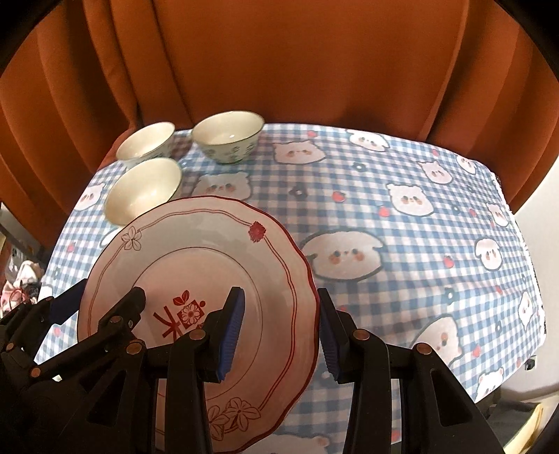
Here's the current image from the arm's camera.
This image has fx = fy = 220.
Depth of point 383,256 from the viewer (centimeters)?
Around 27.9 centimeters.

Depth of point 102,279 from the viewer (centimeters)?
Around 12.7 centimeters.

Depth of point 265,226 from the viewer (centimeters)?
Around 13.5 centimeters.

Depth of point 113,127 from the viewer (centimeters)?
Around 41.5 centimeters.

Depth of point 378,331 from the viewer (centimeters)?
Around 22.3 centimeters.

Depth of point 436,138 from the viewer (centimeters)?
Around 42.7 centimeters.

